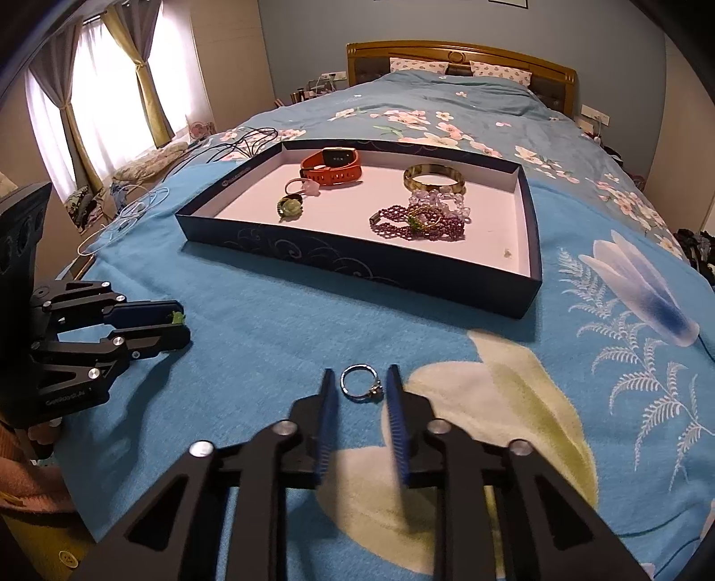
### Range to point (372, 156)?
27.8 cm.

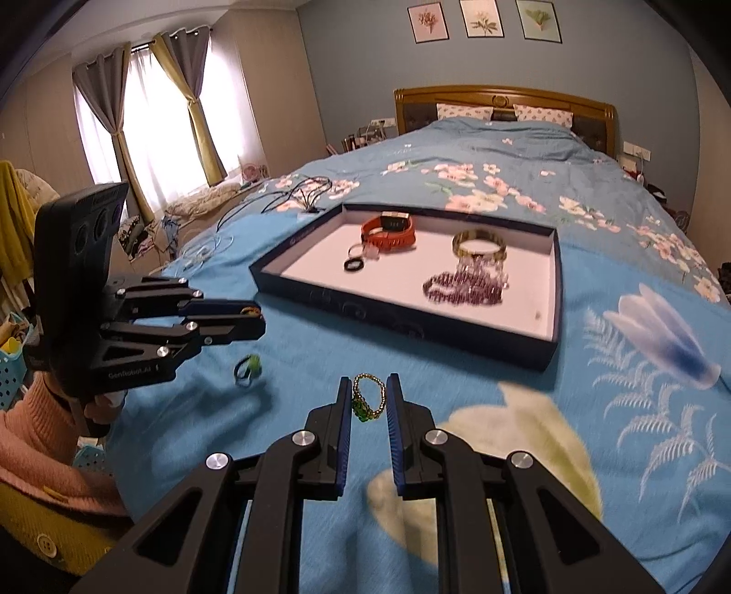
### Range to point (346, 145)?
222.0 cm.

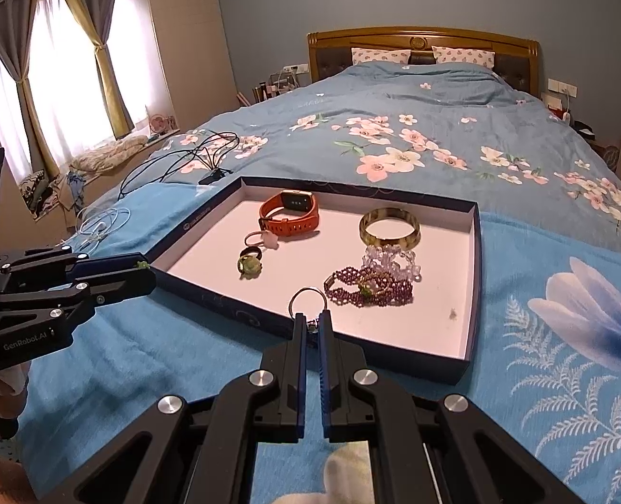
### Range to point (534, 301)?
18.9 cm.

